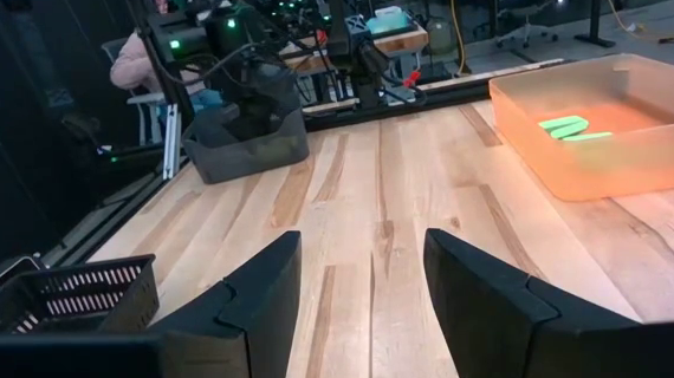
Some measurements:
1. Q: distance between the spot at pixel (499,15) and the spot at pixel (175,162) (cm)? Digits only.
466
2. What's the range from the camera to the spot at pixel (545,17) (cm)? Digits only.
435
3. Give me the range from the camera to the spot at pixel (394,259). I need it in cm. Digits only.
35
4. Is the spot at pixel (175,162) nearer to the point the photo was taken from than the spot at pixel (446,18)?
yes
